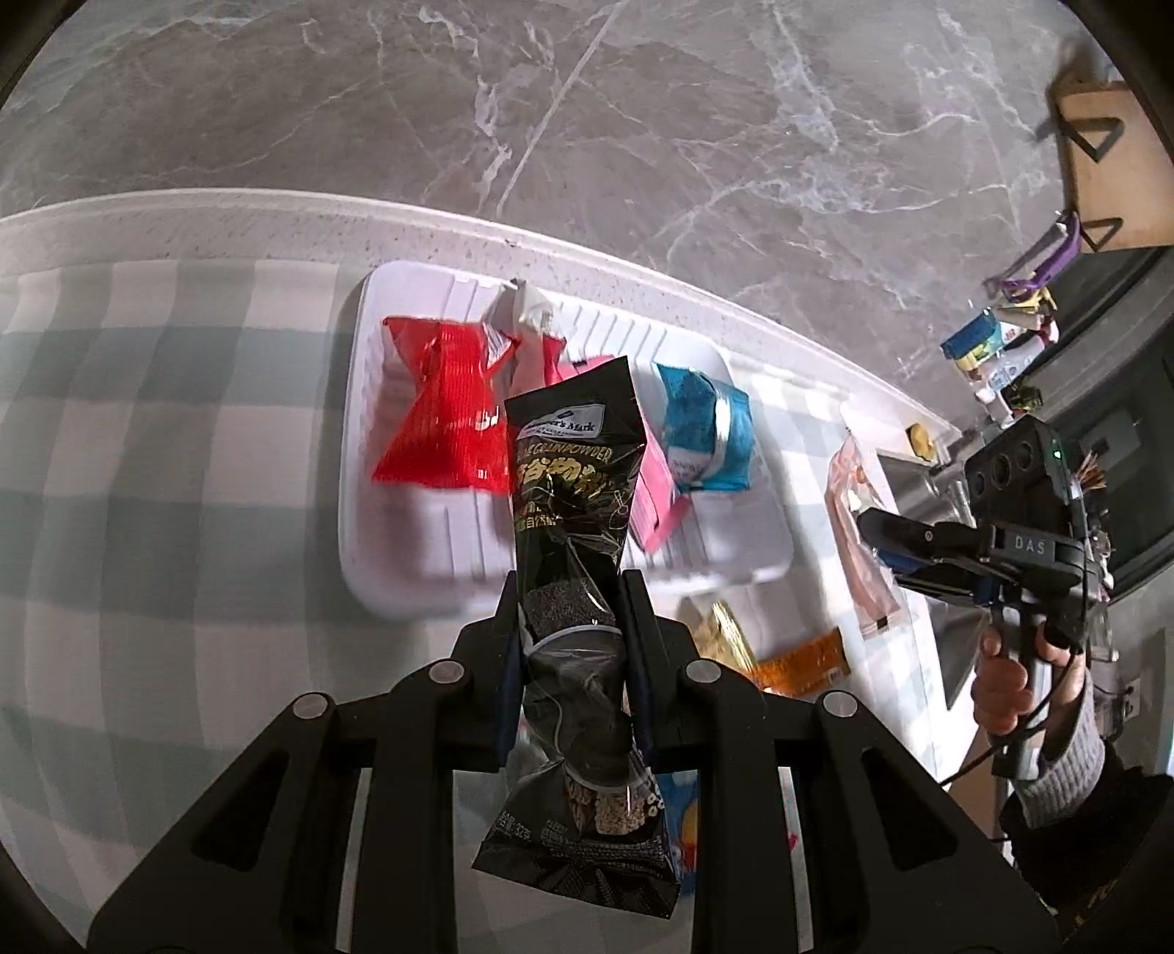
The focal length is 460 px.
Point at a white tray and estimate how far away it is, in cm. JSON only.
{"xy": [417, 551], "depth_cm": 19.9}
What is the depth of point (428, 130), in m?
0.18
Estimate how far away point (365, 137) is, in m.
0.17
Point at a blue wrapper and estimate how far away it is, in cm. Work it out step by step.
Position in the image: (706, 442)
Edge pixels: (703, 374), (711, 490)
Size in pixels = sqrt((711 - 703)^2 + (490 - 374)^2) = 116 px
Actual size: about 7.6 cm
Depth = focal length * actual size / size in pixels = 460 * 7.6 / 116 = 30.1 cm
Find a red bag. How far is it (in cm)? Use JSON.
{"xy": [450, 439], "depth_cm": 18.0}
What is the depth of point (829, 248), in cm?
30.3
